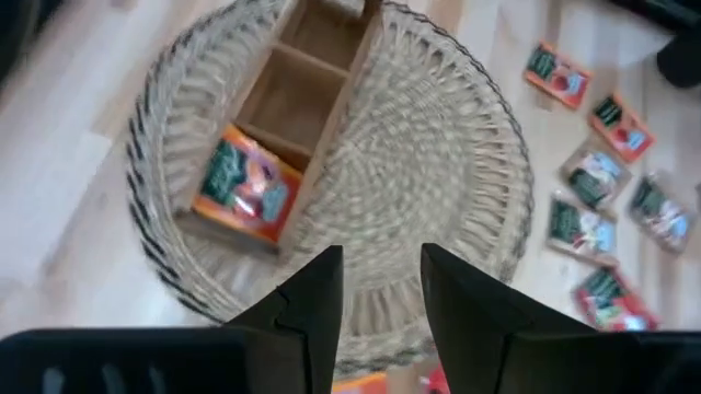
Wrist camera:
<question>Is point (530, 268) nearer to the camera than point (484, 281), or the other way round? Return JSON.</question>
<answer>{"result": "point (484, 281)"}</answer>
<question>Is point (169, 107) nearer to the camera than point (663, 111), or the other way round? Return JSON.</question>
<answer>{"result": "point (169, 107)"}</answer>
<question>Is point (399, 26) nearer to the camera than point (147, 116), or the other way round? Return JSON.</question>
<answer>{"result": "point (147, 116)"}</answer>
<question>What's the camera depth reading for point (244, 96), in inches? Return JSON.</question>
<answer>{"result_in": 11}</answer>
